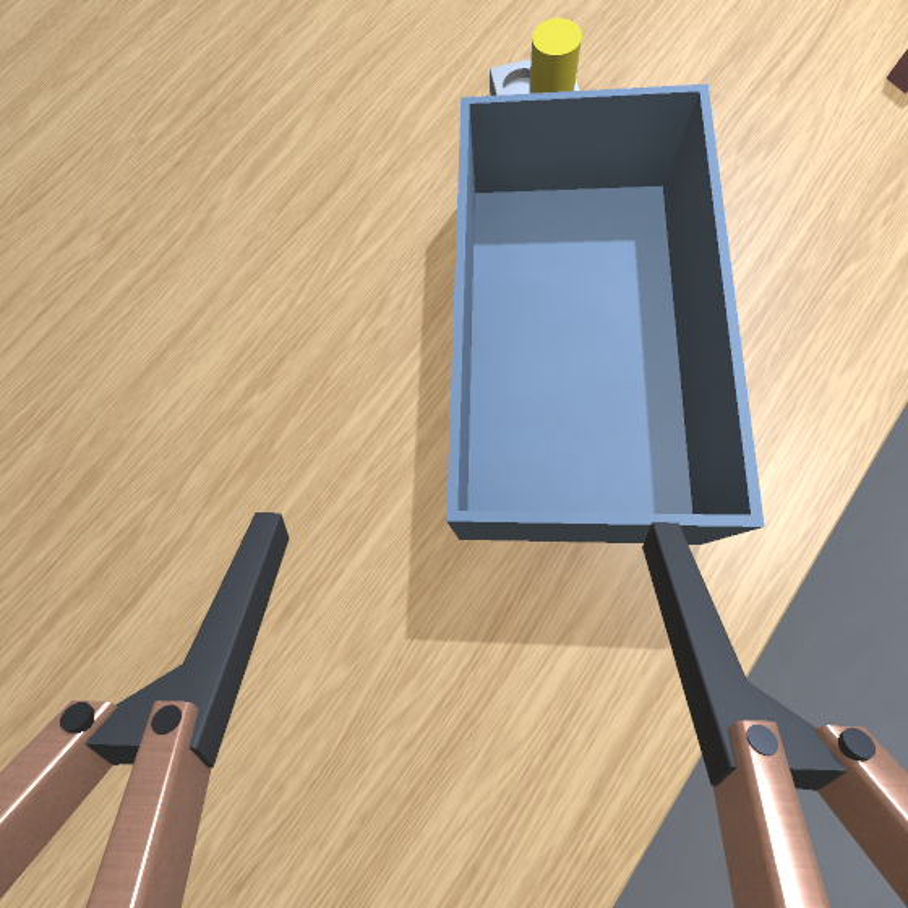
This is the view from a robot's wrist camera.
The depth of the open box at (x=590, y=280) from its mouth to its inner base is 79 millimeters.
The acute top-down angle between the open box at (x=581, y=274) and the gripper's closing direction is 90 degrees.
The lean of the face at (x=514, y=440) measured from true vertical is 90 degrees.
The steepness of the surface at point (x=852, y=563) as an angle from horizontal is 90 degrees.
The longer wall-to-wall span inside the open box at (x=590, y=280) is 268 millimeters.
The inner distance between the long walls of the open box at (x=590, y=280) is 145 millimeters.
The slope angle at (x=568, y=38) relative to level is 0 degrees.
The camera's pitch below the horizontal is 74 degrees.
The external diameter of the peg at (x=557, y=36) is 32 millimeters.
